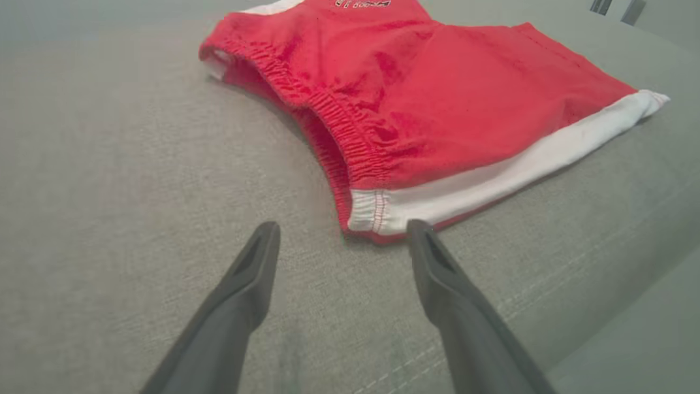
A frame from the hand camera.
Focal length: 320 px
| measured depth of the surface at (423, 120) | 19.8 centimeters |
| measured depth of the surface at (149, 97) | 22.4 centimeters |
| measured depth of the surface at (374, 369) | 13.2 centimeters |
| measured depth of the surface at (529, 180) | 19.5 centimeters |
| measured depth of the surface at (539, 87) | 25.2 centimeters |
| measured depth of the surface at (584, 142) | 22.2 centimeters |
